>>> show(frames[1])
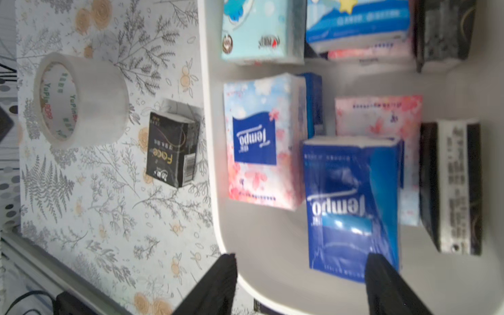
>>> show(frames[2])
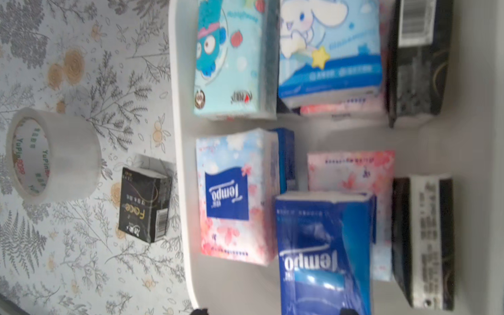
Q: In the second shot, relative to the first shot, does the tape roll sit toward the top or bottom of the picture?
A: bottom
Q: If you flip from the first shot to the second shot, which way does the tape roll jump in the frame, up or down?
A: down
